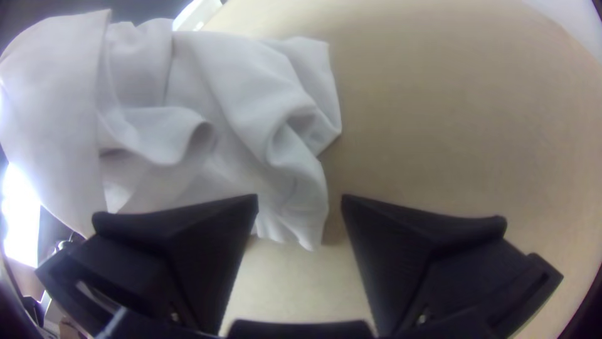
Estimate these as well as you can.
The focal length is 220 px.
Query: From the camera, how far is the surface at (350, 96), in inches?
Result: roughly 6.2 in
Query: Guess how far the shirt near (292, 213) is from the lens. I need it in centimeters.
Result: roughly 12.1 cm
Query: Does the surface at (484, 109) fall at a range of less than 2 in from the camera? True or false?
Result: false
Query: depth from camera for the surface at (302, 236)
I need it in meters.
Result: roughly 0.123 m
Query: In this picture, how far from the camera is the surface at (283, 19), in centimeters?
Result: roughly 24.3 cm
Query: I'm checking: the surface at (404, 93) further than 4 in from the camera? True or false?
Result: true
